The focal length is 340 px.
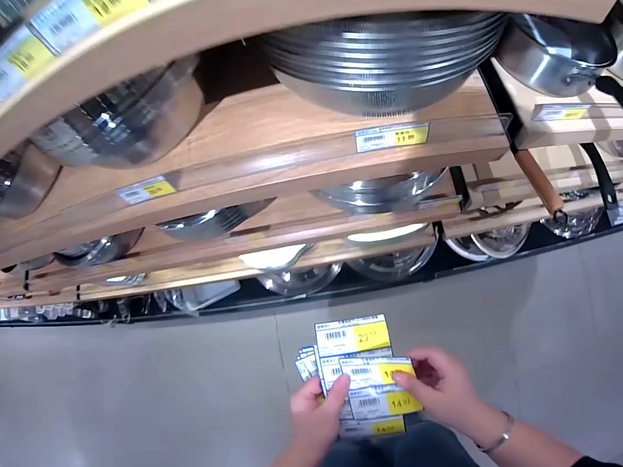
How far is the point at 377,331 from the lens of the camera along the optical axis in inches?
13.70

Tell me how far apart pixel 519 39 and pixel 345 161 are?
26.0 centimetres

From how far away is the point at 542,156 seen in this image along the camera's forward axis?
54.1 centimetres

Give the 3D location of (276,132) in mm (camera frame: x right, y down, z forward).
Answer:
(-44, -118, 385)

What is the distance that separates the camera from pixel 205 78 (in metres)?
0.40

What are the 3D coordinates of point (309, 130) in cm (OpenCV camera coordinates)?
(-0.6, -12.0, 38.0)

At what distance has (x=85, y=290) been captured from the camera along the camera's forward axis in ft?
2.90

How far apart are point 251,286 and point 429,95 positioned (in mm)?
869

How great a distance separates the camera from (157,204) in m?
0.39

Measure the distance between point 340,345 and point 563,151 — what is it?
604 mm

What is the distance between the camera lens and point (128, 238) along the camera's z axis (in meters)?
0.63

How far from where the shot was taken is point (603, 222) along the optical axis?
3.171ft

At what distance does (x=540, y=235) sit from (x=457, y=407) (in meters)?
1.03

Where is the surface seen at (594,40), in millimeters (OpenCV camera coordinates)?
(361, -269, 271)

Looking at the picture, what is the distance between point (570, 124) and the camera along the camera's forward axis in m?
0.31

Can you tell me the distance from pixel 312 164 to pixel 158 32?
0.23m

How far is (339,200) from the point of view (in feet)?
1.81
